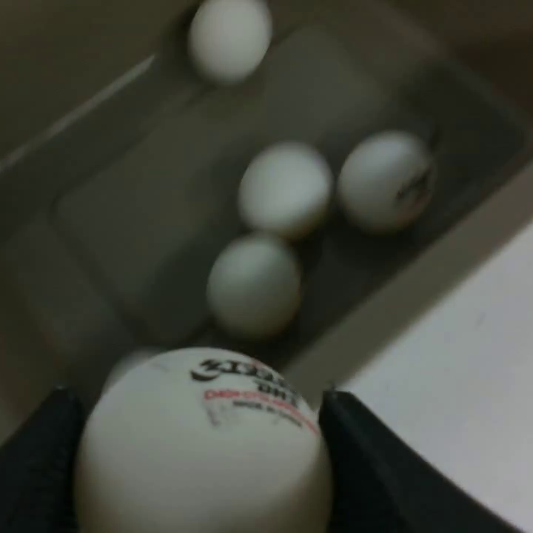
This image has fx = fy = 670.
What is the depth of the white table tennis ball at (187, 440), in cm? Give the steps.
Real size ≈ 3.7 cm
Edge pixels: (81, 440), (323, 440)
Apparent size = 323 − 81 = 242 px
Depth = focal length × real size / apparent size = 670 × 3.7 / 242 = 10.2 cm
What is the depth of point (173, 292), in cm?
32.1
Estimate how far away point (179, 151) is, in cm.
35.5
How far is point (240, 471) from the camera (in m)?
0.10
